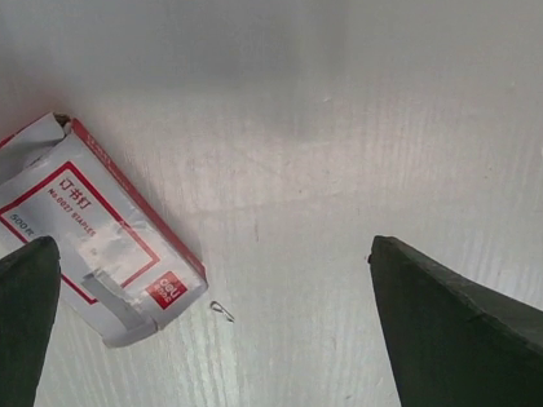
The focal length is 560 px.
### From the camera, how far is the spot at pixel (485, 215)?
Looks like 20.6 cm.

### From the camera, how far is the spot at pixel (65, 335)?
Looks like 19.3 cm.

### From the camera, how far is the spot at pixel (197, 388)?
Looks like 22.2 cm.

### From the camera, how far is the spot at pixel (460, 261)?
Looks like 21.5 cm.

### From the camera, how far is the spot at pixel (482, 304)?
Looks like 9.9 cm.

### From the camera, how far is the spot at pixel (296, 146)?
Looks like 17.3 cm.

